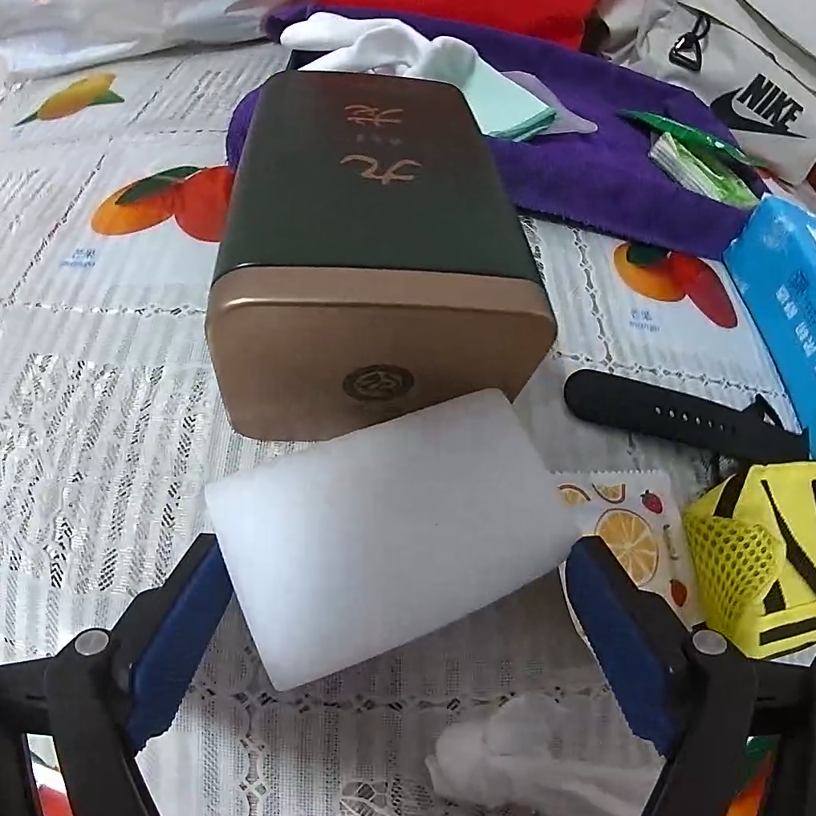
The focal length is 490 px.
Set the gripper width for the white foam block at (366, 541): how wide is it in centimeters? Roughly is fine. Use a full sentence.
In reality, the white foam block at (366, 541) is 5 cm wide.

